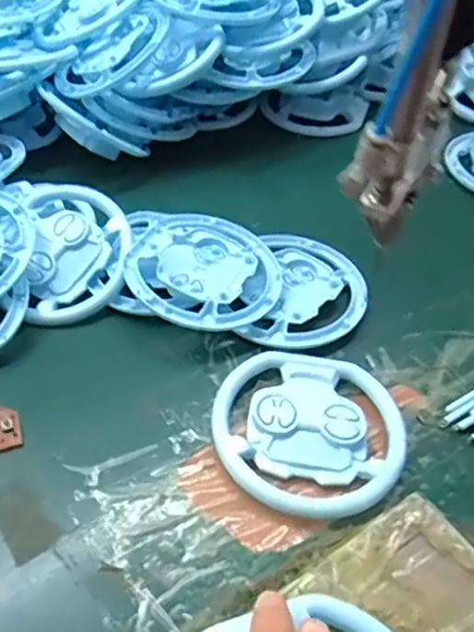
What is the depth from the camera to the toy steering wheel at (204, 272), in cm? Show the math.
Opposite edges: (124, 272), (282, 272)
True span across the line of sight ≈ 10.5 cm
Span in the image = 282 - 124 = 158 px
Focal length ≈ 610 px
Depth = focal length · true span / span in the image = 610 · 10.5 / 158 = 40.5 cm
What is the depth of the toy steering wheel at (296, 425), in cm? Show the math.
Opposite edges: (212, 435), (406, 435)
True span across the line of sight ≈ 11.0 cm
Span in the image = 406 - 212 = 194 px
Depth = focal length · true span / span in the image = 610 · 11.0 / 194 = 34.6 cm
